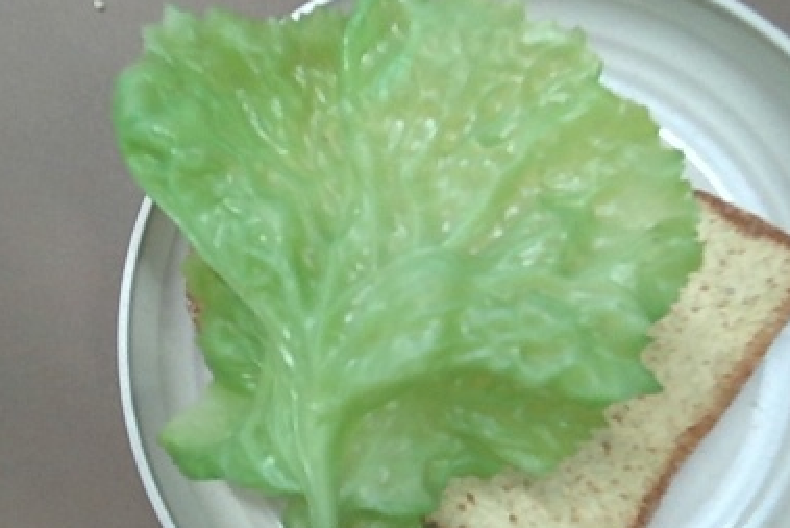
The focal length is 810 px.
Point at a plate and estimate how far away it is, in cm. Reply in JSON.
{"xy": [776, 518], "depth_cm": 19.6}
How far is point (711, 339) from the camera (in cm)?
19.8
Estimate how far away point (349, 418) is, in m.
0.140
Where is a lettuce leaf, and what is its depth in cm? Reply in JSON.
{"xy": [436, 226], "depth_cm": 13.8}
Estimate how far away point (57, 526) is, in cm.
23.5
